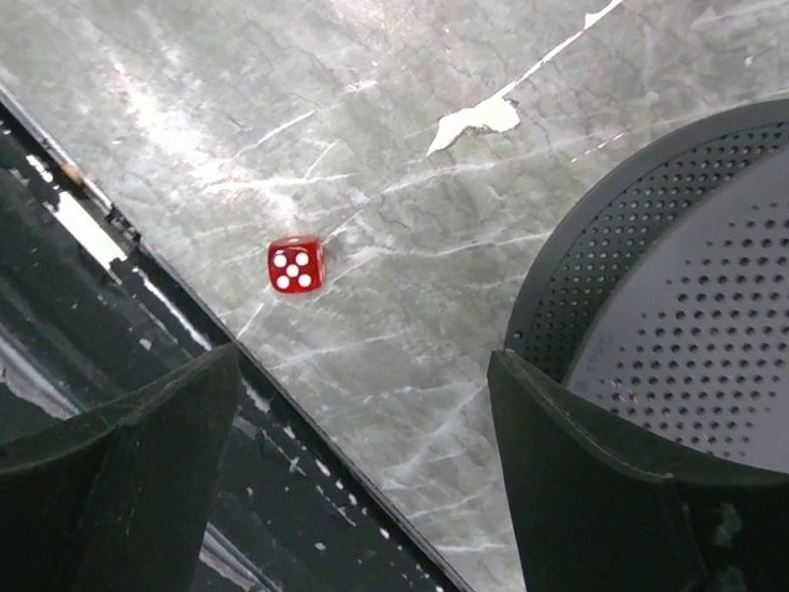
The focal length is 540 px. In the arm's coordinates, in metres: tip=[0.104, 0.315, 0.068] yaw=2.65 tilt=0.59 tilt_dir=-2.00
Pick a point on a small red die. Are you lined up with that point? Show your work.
Small red die: at (294, 252)
Spot straight below the gripper: (375, 298)
Offset right in the picture ≈ -0.027 m
Offset up in the picture ≈ 0.022 m
Picture right, in the arm's axes = (cos(yaw), sin(yaw)) = (cos(2.65), sin(2.65)) = (-0.882, 0.472)
Picture up, in the arm's axes = (-sin(yaw), cos(yaw)) = (-0.472, -0.882)
Move = offset right · picture right + offset up · picture up = -0.027 · (-0.882, 0.472) + 0.022 · (-0.472, -0.882) = (0.013, -0.032) m
Goal = tip + move = (0.104, 0.315) + (0.013, -0.032) = (0.117, 0.283) m
Length of the move = √(0.013² + (-0.032)²) = 0.035 m
Lined up (within 0.02 m)? 0.035 ≥ 0.02, so no
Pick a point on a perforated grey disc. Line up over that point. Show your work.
Perforated grey disc: at (742, 335)
Spot straight below the gripper: (375, 298)
Offset right in the picture ≈ 0.099 m
Offset up in the picture ≈ 0.011 m (measured in the arm's xy plane; from this camera angle, the point appears below the landing spot)
Picture right, in the arm's axes = (cos(yaw), sin(yaw)) = (cos(2.65), sin(2.65)) = (-0.882, 0.472)
Picture up, in the arm's axes = (-sin(yaw), cos(yaw)) = (-0.472, -0.882)
Move = offset right · picture right + offset up · picture up = 0.099 · (-0.882, 0.472) + 0.011 · (-0.472, -0.882) = (-0.093, 0.037) m
Goal = tip + move = (0.104, 0.315) + (-0.093, 0.037) = (0.011, 0.352) m
Length of the move = √((-0.093)² + 0.037²) = 0.100 m
Lined up before moving (within 0.02 m)? 0.100 ≥ 0.02, so no
